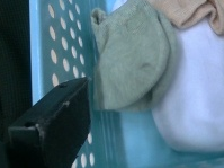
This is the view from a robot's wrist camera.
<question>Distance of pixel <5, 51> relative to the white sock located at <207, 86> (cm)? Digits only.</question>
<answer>18.8</answer>
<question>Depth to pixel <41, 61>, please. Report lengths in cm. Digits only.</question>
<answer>13.6</answer>
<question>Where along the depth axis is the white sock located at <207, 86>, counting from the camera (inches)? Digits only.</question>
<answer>6.6</answer>
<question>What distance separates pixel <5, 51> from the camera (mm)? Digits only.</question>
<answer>249</answer>
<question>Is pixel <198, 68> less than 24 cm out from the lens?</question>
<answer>yes</answer>
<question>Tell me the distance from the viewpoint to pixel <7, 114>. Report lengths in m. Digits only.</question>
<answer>0.240</answer>
